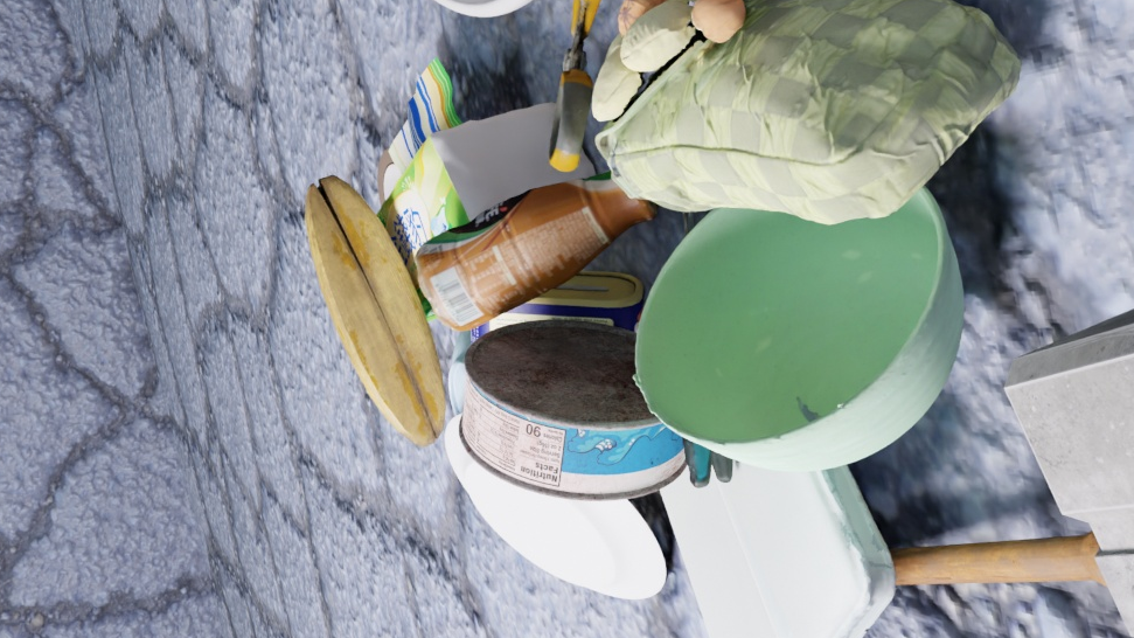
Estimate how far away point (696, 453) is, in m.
0.545
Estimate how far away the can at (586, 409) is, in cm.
59.4
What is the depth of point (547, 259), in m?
0.591
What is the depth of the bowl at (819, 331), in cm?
47.8
